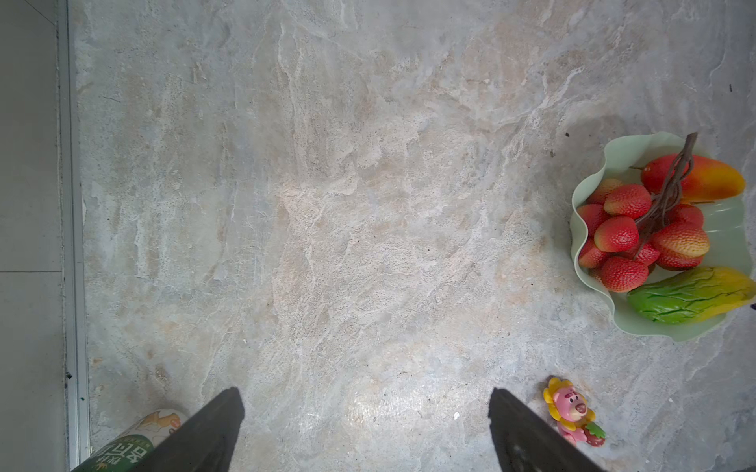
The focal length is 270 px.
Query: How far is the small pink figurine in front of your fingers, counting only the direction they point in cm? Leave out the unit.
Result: 13.9
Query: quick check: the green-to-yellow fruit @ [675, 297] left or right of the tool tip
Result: right
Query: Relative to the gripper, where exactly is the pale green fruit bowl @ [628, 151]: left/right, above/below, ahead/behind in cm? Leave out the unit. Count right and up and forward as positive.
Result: (34.1, 3.7, 29.1)
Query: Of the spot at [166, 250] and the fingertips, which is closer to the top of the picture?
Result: the spot at [166, 250]
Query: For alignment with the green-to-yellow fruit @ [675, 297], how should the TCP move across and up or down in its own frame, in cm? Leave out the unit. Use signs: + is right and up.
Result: (36.2, -9.9)
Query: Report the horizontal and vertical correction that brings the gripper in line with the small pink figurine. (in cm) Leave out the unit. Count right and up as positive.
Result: (25.0, -22.3)
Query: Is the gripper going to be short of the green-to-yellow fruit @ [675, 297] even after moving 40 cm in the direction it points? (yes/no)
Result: no
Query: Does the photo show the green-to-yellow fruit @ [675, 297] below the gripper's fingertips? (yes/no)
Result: no
